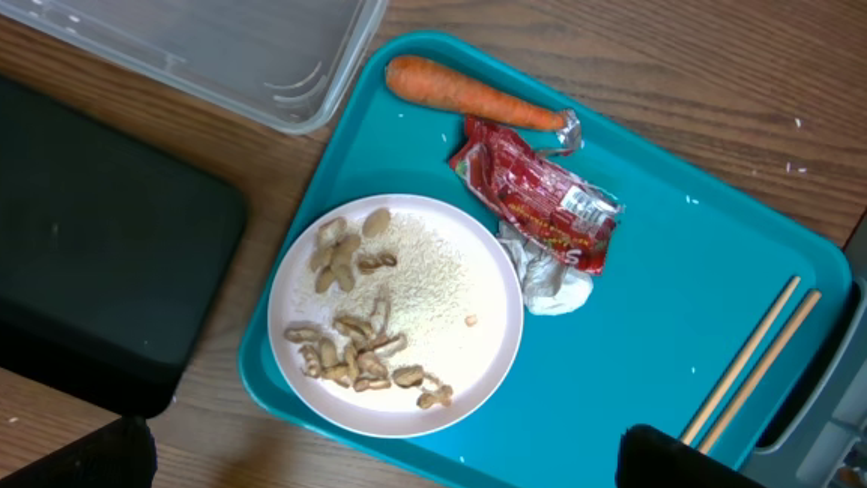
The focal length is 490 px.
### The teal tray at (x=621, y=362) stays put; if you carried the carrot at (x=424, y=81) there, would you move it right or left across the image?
right

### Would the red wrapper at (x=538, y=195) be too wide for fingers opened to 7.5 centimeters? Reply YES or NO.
NO

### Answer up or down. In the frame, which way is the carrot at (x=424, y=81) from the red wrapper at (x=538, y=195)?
up

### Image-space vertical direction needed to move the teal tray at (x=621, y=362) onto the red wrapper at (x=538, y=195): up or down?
up

